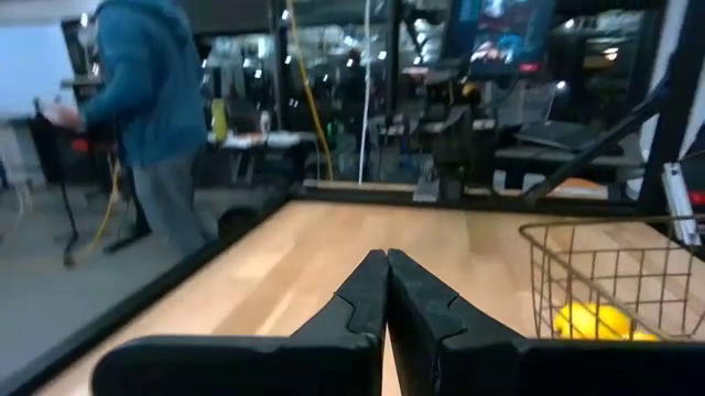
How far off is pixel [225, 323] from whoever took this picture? 384mm
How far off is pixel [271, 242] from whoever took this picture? 589mm
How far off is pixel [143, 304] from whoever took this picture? 416mm
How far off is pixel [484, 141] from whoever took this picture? 564mm
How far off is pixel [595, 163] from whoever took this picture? 902mm
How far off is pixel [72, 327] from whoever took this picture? 1850mm
